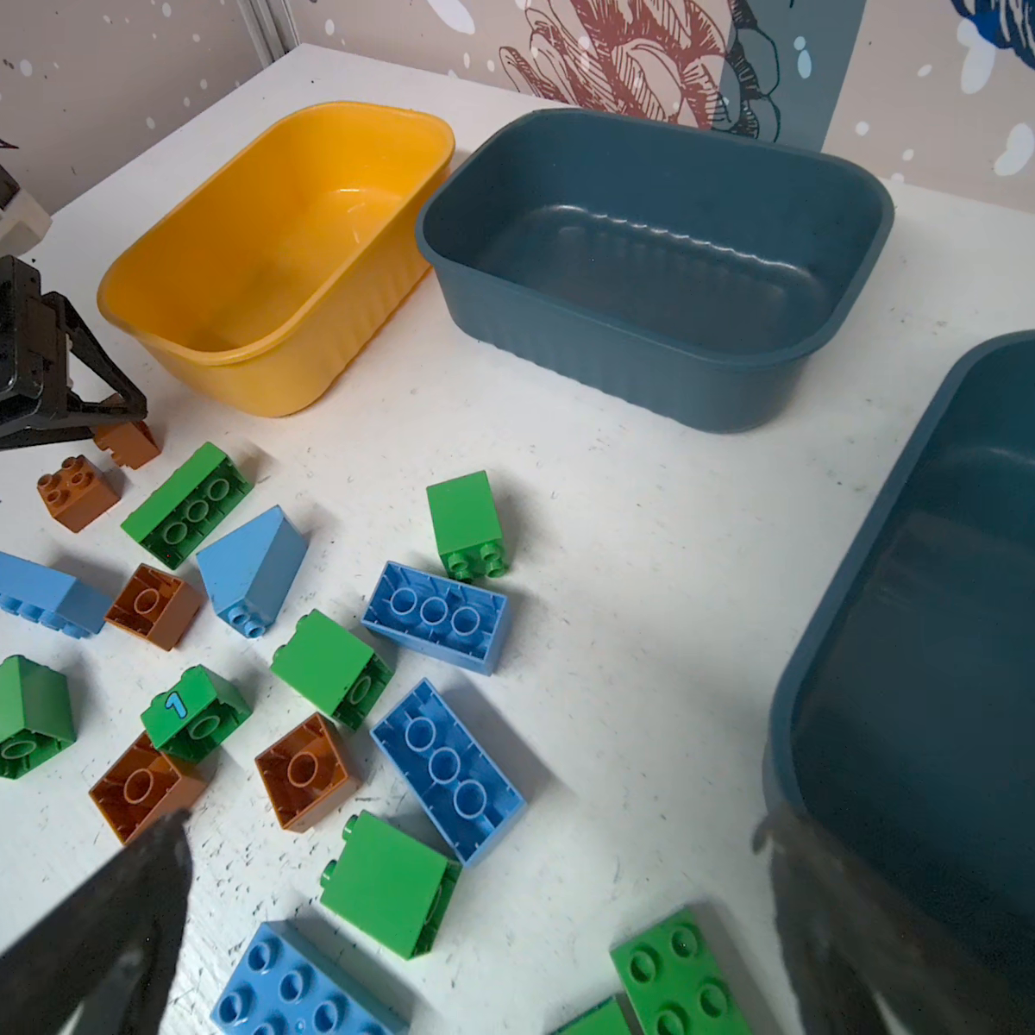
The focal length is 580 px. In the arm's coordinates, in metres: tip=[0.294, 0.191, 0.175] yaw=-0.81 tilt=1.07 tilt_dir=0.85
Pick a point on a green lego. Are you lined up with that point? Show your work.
Green lego: at (390, 881)
Going straight down, the gripper lands at: (545, 891)
Offset right in the picture ≈ -0.055 m
Offset up in the picture ≈ 0.002 m
Picture right, in the arm's axes = (cos(yaw), sin(yaw)) = (cos(-0.81), sin(-0.81)) = (0.689, -0.724)
Picture up, in the arm's axes = (-sin(yaw), cos(yaw)) = (0.724, 0.689)
Move = offset right · picture right + offset up · picture up = -0.055 · (0.689, -0.724) + 0.002 · (0.724, 0.689) = (-0.036, 0.041) m
Goal = tip + move = (0.294, 0.191) + (-0.036, 0.041) = (0.258, 0.232) m
Distance to move = √((-0.036)² + 0.041²) = 0.055 m
Lined up (within 0.02 m)? 0.055 ≥ 0.02, so no
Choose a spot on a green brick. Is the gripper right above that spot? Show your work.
Green brick: at (171, 523)
Going straight down, the gripper lands at: (545, 891)
Offset right in the picture ≈ -0.194 m
Offset up in the picture ≈ 0.164 m
Picture right, in the arm's axes = (cos(yaw), sin(yaw)) = (cos(-0.81), sin(-0.81)) = (0.689, -0.724)
Picture up, in the arm's axes = (-sin(yaw), cos(yaw)) = (0.724, 0.689)
Move = offset right · picture right + offset up · picture up = -0.194 · (0.689, -0.724) + 0.164 · (0.724, 0.689) = (-0.015, 0.253) m
Goal = tip + move = (0.294, 0.191) + (-0.015, 0.253) = (0.279, 0.444) m
Distance to move = √((-0.015)² + 0.253²) = 0.253 m
Lined up (within 0.02 m)? 0.253 ≥ 0.02, so no
